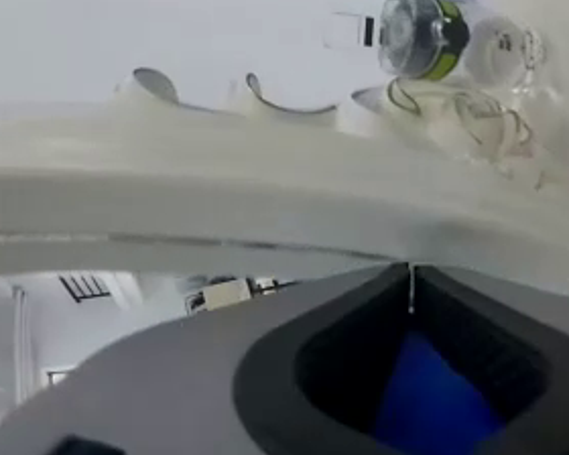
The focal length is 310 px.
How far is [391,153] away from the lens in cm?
14.6

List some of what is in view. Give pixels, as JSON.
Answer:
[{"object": "cloth", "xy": [429, 409]}]

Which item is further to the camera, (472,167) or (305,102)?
(305,102)

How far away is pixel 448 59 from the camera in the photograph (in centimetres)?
14.4

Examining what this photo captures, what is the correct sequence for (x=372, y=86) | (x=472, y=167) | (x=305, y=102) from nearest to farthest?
(x=472, y=167) < (x=305, y=102) < (x=372, y=86)

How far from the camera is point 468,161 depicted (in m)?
0.160

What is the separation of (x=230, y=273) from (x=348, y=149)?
0.266ft

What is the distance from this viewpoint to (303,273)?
158 mm

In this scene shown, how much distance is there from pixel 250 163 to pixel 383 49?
0.116 m

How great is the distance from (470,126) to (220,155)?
0.534 ft

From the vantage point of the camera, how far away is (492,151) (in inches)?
6.88

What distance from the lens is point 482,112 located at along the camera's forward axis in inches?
6.96

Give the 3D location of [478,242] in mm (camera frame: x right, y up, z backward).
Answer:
(87, -12, -128)

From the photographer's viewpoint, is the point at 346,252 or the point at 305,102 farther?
the point at 305,102

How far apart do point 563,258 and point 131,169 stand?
0.203 m

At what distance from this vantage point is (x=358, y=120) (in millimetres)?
170

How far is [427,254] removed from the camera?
0.453 ft

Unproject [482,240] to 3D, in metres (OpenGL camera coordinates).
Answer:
(0.089, -0.012, -0.127)
